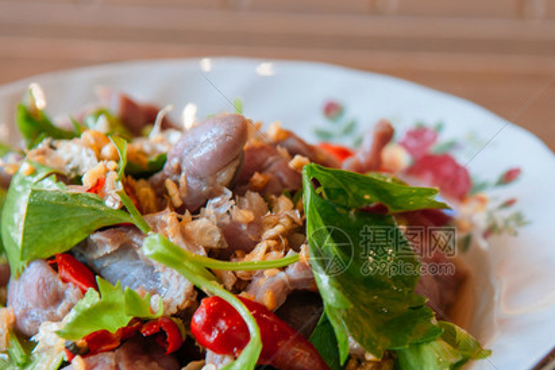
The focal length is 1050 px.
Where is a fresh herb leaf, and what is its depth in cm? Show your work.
Location: (370, 272)
Edge pixels: (338, 170), (393, 349)
Apparent size = sqrt((393 - 338)^2 + (349 - 170)^2) = 187 px
True size: about 5.0 cm
Depth = focal length * true size / apparent size = 1050 * 5.0 / 187 = 28.1 cm
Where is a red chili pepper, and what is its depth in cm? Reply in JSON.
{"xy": [273, 342], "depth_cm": 27.5}
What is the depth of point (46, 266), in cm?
29.9
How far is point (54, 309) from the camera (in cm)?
29.7
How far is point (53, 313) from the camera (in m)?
0.298
